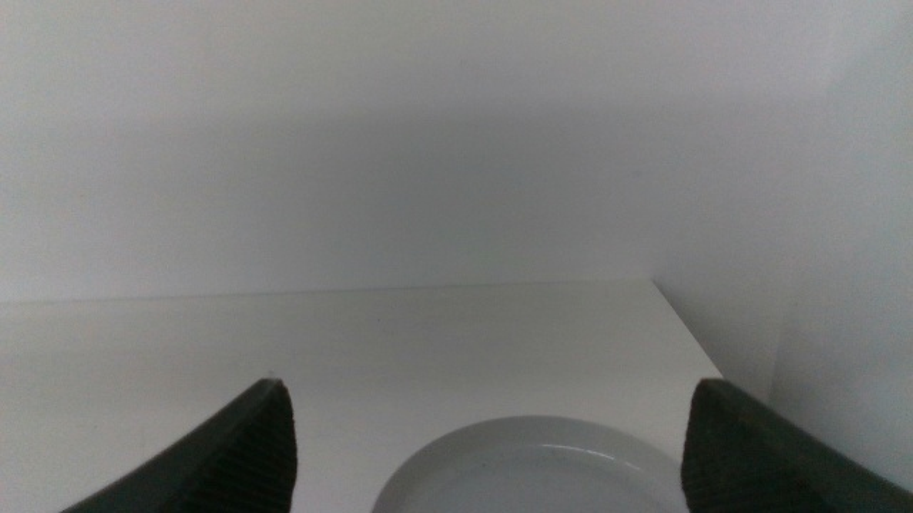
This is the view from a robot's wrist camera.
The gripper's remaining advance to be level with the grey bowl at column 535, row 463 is 232 mm.
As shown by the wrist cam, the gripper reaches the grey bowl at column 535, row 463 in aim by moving down.
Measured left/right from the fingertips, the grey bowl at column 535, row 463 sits 43 mm to the right.
